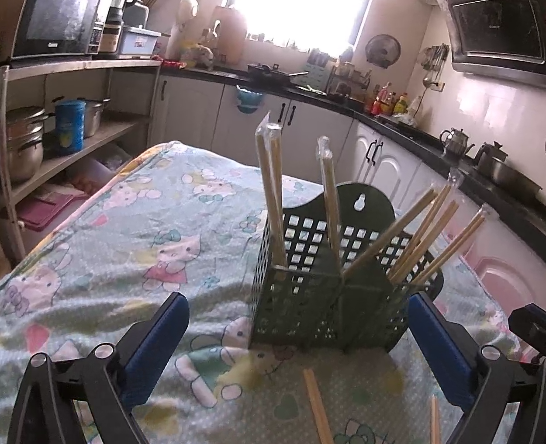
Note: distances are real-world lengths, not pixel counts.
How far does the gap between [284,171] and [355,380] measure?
1586mm

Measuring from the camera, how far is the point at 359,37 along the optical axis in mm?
1720

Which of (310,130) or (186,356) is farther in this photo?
(310,130)

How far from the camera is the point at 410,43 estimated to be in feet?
5.525

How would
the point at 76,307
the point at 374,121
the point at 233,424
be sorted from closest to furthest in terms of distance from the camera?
the point at 233,424 < the point at 76,307 < the point at 374,121

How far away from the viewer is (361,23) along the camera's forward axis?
1.665 meters

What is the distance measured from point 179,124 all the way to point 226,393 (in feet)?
5.379

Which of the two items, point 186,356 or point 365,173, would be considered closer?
point 186,356

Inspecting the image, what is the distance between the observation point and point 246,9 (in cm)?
168.5

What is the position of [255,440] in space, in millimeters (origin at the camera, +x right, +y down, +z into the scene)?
(-19, 173, 163)

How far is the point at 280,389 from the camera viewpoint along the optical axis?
0.690 ft

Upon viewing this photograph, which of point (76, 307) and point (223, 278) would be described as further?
point (223, 278)

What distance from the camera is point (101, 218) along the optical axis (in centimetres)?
34.6

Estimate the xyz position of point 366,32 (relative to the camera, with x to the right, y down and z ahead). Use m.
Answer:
(0.718, -1.540, 1.695)

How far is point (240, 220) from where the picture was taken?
439 mm

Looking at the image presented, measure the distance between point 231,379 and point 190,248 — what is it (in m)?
0.188

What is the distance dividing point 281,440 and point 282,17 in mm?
2420

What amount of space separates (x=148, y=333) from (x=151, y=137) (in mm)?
1755

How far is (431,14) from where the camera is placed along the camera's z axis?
1511mm

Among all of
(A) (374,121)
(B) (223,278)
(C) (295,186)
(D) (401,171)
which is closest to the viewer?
(B) (223,278)

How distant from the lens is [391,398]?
0.215m

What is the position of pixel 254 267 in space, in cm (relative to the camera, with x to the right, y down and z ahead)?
(-2.4, 5.9, 34.7)

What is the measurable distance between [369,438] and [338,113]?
5.412 feet
